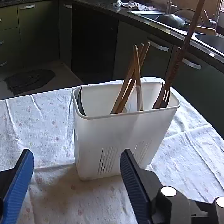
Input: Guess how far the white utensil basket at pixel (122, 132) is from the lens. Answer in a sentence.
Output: The white utensil basket at pixel (122, 132) sits 255 mm from the camera.
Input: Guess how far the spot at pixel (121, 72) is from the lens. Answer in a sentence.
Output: The spot at pixel (121, 72) sits 1216 mm from the camera.
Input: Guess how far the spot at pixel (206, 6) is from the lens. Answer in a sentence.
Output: The spot at pixel (206, 6) sits 1035 mm from the camera.
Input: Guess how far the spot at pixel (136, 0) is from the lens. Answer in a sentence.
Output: The spot at pixel (136, 0) sits 1516 mm from the camera.
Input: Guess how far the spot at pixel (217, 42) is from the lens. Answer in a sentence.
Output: The spot at pixel (217, 42) sits 991 mm from the camera.
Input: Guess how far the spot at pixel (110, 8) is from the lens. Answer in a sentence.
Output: The spot at pixel (110, 8) sits 1119 mm from the camera.
